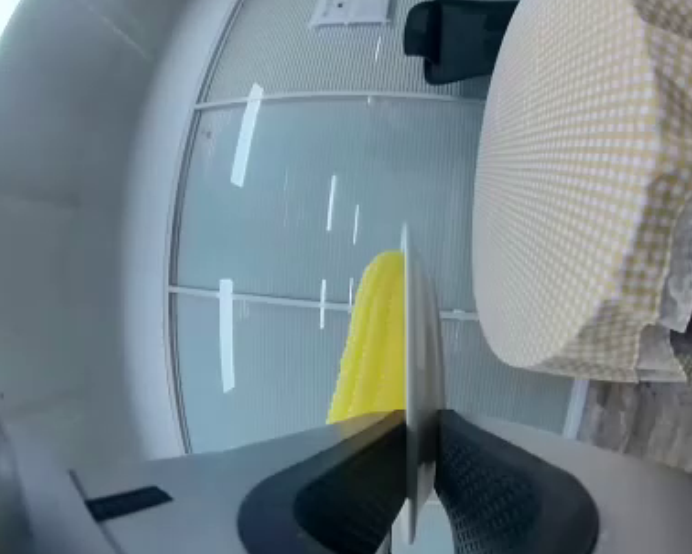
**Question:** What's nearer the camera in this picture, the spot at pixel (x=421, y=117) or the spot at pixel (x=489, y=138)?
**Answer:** the spot at pixel (x=489, y=138)

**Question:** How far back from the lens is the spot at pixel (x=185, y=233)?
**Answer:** about 1.55 m

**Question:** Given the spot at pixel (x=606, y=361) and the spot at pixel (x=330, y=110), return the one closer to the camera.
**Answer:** the spot at pixel (x=606, y=361)

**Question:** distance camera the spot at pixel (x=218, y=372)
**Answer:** about 1.53 m

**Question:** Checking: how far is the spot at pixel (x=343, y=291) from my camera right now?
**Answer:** about 1.35 m

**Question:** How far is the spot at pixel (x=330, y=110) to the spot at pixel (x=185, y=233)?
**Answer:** about 1.03 m

